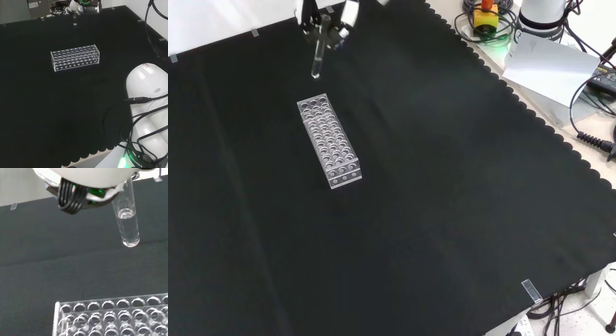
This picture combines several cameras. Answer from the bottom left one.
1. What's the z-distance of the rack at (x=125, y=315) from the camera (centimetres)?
I'd estimate 40.3 centimetres.
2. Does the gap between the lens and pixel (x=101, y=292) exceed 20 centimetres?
Yep
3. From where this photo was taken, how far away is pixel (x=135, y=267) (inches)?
Maybe 19.2 inches.
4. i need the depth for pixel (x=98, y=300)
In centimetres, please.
Around 42.1 centimetres.
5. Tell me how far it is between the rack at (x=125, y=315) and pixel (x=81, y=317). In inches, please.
3.3 inches
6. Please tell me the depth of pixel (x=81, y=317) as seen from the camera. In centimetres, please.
It's 41.0 centimetres away.
